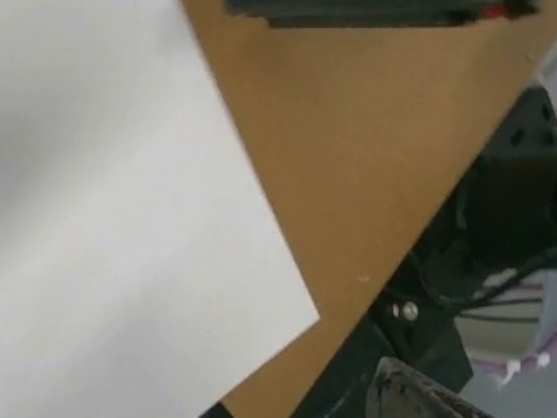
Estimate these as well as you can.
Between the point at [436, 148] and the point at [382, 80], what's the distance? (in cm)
approximately 5.3 centimeters
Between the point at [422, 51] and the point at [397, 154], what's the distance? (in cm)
approximately 5.9 centimeters
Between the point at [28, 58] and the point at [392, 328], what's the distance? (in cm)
approximately 23.2 centimeters
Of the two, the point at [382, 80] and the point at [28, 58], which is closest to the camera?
the point at [28, 58]
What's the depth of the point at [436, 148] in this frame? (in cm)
approximately 42.5 centimeters
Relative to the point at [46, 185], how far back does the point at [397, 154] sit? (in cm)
approximately 12.5 centimeters
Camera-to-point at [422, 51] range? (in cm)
approximately 42.1 centimeters
